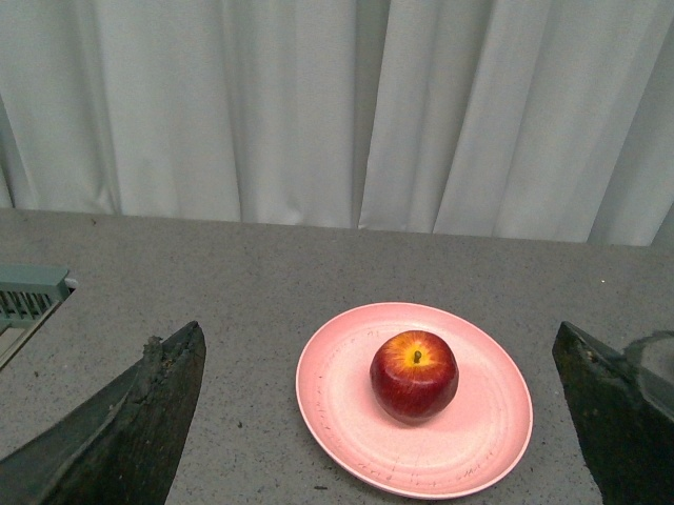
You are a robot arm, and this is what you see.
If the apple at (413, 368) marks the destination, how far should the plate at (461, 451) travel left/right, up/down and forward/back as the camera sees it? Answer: left 1.8 in, then up 3.1 in, then back 0.4 in
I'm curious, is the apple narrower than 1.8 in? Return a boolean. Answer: false
